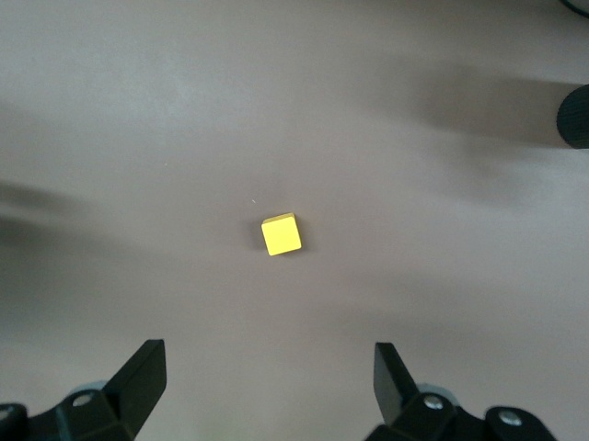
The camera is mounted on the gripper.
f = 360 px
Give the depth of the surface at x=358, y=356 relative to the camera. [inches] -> 23.8 in
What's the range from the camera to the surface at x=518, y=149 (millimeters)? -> 549 mm
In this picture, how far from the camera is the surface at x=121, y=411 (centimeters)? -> 11.4 cm
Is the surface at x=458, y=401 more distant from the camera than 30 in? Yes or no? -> No
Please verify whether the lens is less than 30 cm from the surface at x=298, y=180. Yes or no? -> No
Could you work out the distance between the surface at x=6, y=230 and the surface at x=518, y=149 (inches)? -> 32.7 in
